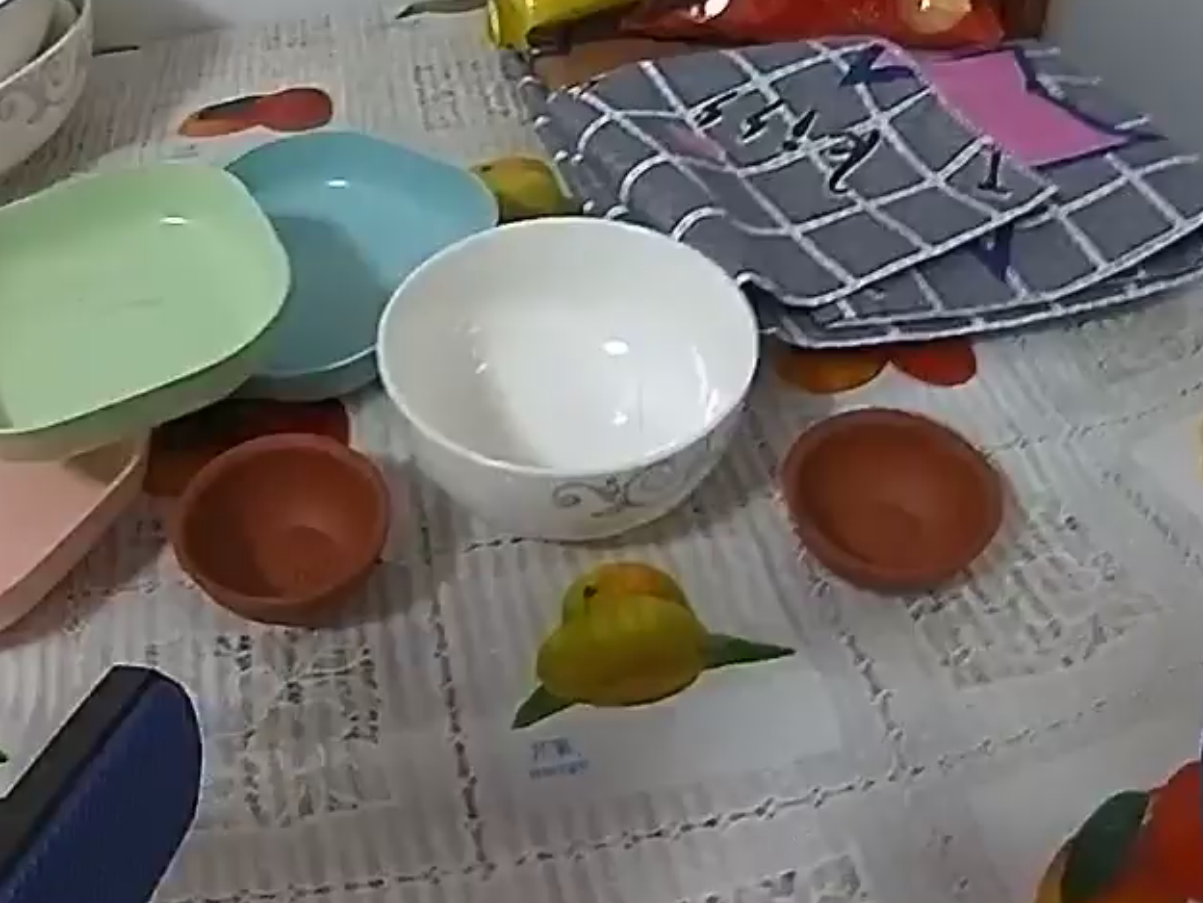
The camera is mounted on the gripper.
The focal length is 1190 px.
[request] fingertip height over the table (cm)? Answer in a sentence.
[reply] The drop is 19.4 centimetres.
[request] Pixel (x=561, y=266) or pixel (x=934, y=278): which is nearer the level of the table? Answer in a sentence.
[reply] Pixel (x=934, y=278) is lower.
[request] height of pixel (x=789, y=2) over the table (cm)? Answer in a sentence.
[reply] Its height is 3.4 centimetres.
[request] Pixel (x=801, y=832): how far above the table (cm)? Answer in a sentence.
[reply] Its height is 0.0 centimetres.
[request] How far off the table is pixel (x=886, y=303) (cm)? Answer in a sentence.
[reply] Its height is 1.8 centimetres.
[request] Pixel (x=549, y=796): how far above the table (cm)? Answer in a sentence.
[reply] Its height is 0.0 centimetres.
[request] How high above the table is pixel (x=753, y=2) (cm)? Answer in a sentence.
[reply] It's 3.1 centimetres up.
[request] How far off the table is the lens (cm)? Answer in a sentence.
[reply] The camera is at 30.8 centimetres.
